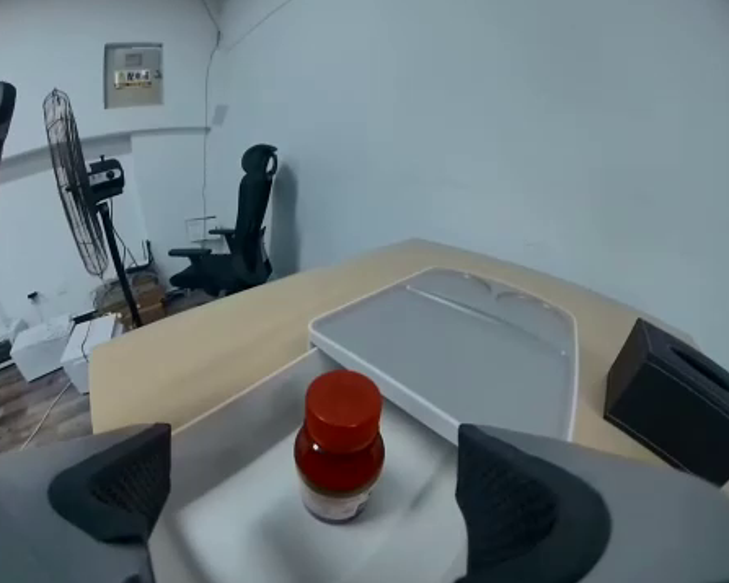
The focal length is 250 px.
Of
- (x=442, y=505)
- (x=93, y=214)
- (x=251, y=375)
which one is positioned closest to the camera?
(x=442, y=505)

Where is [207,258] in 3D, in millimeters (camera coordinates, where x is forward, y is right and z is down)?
(1187, -860, -199)

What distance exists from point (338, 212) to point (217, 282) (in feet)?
2.491

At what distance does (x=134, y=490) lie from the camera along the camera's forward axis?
38mm

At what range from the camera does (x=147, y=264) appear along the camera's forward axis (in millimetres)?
1435

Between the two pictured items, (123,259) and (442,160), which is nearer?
(442,160)

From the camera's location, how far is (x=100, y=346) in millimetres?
222

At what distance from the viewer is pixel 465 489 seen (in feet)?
0.232

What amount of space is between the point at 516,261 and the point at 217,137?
86.26 inches

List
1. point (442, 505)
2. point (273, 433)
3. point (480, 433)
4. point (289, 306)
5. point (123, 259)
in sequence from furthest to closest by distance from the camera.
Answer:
point (123, 259) > point (289, 306) > point (273, 433) > point (442, 505) > point (480, 433)

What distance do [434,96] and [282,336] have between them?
966 mm

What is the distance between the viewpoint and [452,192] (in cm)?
86.5

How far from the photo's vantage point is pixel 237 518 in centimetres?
10.3

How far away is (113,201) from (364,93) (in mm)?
1819

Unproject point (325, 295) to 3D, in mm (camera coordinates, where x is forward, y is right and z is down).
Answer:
(439, -70, 7)

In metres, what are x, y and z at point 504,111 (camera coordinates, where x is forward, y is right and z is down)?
(0.666, 0.467, -0.569)

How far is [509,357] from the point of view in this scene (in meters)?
0.183

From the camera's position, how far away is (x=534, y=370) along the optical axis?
17.1 cm

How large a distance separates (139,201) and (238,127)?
939mm

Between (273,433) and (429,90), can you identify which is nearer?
(273,433)

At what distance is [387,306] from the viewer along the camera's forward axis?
9.43 inches

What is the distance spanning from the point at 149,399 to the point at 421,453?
0.265 metres

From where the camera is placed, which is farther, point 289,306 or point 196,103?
point 196,103
